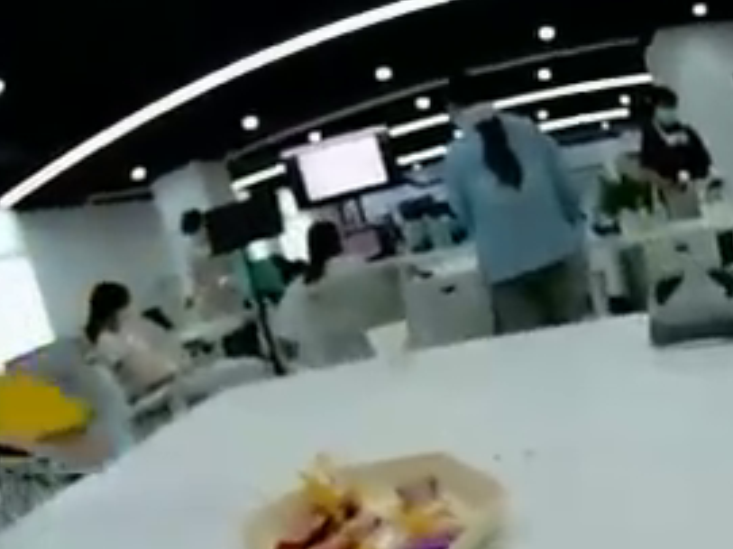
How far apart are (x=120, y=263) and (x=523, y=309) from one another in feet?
13.70

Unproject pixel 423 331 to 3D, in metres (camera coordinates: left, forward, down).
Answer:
(-0.285, 2.859, 0.282)

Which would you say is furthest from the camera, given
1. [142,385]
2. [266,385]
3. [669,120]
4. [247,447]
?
[669,120]

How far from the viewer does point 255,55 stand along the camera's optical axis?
12.948ft

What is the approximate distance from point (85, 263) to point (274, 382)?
4.53 metres

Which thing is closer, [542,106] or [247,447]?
[247,447]

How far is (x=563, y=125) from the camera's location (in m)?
5.47

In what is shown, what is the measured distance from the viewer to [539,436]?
553 mm

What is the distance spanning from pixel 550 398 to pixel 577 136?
522.8 cm

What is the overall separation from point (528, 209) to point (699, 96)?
3996mm

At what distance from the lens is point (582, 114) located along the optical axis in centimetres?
544.2

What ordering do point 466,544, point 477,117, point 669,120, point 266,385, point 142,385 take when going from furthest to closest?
point 669,120
point 142,385
point 477,117
point 266,385
point 466,544

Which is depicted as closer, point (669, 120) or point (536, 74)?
point (669, 120)

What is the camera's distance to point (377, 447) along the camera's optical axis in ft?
2.12

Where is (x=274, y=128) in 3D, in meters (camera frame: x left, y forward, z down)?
(0.873, 5.497, -1.469)

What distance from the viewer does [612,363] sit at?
2.408ft

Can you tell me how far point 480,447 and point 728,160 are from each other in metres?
5.22

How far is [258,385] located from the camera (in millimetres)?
1244

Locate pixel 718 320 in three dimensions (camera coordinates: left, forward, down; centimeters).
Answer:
(-49.2, 69.6, 3.7)

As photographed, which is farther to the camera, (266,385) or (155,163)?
(155,163)

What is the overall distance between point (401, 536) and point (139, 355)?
2.54 meters

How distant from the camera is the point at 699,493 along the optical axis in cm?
35.9

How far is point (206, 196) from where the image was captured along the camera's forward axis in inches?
209.77
